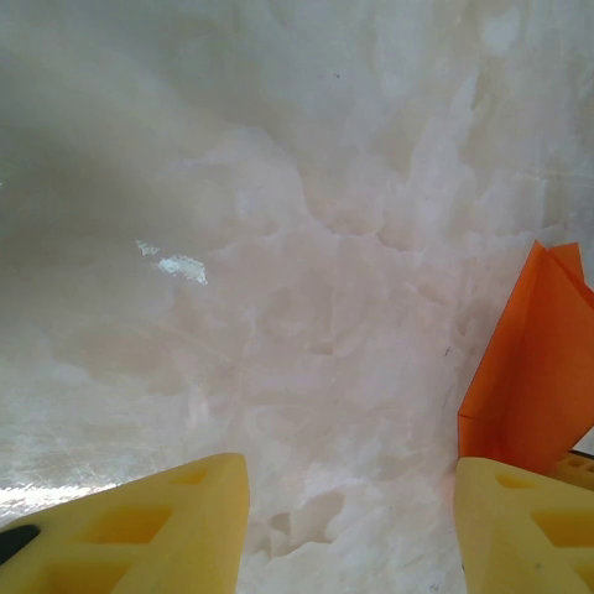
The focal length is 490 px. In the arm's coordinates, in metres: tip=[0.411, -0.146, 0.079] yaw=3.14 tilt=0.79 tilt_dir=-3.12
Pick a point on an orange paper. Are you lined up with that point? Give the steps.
Orange paper: at (561, 355)
Where the gripper would land if lowered straight down: (192, 358)
Offset right in the picture ≈ 0.180 m
Offset up in the picture ≈ -0.062 m
Picture right, in the arm's axes = (cos(yaw), sin(yaw)) = (cos(3.14), sin(3.14)) = (-1.000, 0.002)
Picture up, in the arm's axes = (-sin(yaw), cos(yaw)) = (-0.002, -1.000)
Move = offset right * picture right + offset up * picture up = 0.180 * (-1.000, 0.002) + (-0.062) * (-0.002, -1.000) = (-0.180, 0.062) m
New position = tip + move = (0.411, -0.146) + (-0.180, 0.062) = (0.231, -0.084) m
Length of the move = sqrt((-0.180)^2 + 0.062^2) = 0.190 m
Lined up (within 0.02 m)? 0.190 >= 0.02, so no
